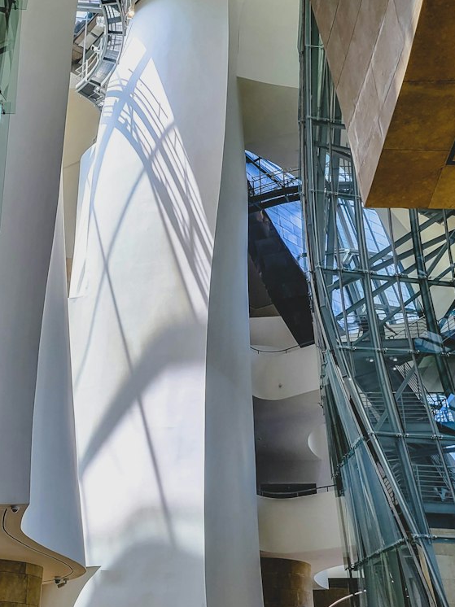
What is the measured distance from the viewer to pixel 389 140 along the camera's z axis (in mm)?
5444

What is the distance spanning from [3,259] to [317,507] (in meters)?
13.8

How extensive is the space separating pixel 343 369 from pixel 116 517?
5.89 meters

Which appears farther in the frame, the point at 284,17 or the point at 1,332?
the point at 284,17

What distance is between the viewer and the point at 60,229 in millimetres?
13619

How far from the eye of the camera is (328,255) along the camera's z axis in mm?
17166

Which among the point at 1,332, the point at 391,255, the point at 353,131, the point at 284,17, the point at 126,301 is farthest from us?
the point at 284,17

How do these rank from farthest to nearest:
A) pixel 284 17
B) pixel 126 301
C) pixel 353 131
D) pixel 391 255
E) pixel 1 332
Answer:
pixel 284 17 → pixel 126 301 → pixel 391 255 → pixel 1 332 → pixel 353 131

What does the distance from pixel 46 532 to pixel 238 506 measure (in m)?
8.13

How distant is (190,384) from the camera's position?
18.7 m

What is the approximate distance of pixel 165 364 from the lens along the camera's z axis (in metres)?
19.0

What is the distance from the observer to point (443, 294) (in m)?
15.7

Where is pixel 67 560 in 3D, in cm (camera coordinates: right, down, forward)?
(-224, 360, 1185)

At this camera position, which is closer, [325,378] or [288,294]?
[325,378]

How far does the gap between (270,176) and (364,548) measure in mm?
16570

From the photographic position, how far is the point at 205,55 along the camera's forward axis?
22060mm

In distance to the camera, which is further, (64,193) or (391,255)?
(64,193)

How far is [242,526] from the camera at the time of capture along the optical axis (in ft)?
61.1

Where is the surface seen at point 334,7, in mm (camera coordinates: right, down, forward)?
(810, -2252, 6376)

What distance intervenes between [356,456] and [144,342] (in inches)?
237

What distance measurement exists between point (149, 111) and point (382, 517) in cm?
1232

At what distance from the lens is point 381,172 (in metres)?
5.70

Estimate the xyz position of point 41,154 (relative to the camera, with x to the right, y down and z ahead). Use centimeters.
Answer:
(-242, -195, 1076)
